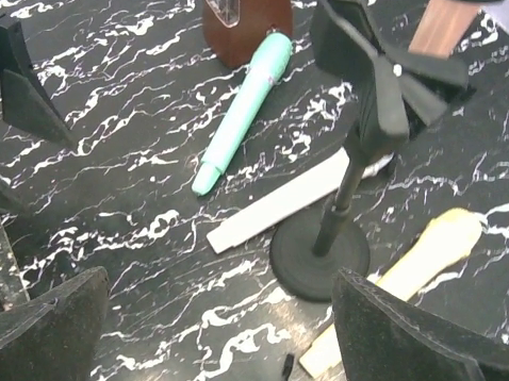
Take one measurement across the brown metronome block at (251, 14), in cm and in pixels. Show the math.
Real span ≈ 11.9 cm
Endpoints: (202, 16), (291, 13)
Apparent span = √((291 - 202)² + (16 - 13)²) = 89 px
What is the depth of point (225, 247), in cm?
46.7
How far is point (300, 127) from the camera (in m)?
0.53
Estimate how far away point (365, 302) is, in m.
0.12
